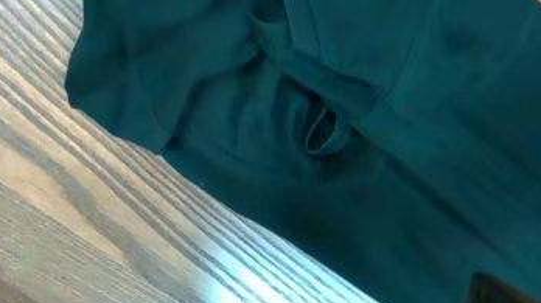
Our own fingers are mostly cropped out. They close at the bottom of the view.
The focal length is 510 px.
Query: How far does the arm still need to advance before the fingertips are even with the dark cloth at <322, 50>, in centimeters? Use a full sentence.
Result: The remaining forward travel before the fingers are even with the dark cloth at <322, 50> is 18.9 cm.
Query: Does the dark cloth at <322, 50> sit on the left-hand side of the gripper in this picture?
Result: No.
